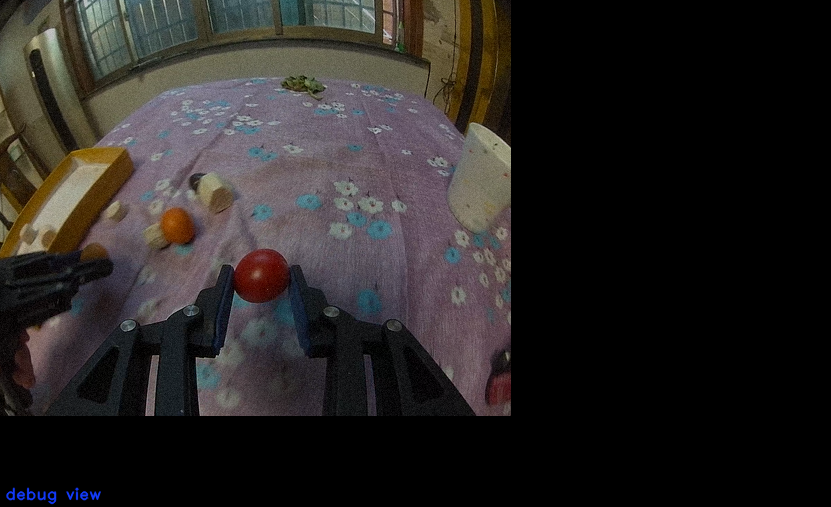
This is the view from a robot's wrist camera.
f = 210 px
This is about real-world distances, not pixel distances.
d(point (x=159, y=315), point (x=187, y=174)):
6.9 inches
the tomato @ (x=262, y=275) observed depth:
4.0 inches
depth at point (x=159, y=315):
5.8 inches
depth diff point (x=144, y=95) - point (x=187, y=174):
40.3 inches
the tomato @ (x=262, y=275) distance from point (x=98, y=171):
15.6 inches
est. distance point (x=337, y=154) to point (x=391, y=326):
9.2 inches
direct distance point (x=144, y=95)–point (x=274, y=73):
38.6 inches
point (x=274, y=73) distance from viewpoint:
41.3 inches
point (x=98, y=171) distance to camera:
12.8 inches
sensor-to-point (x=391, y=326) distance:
2.3 inches
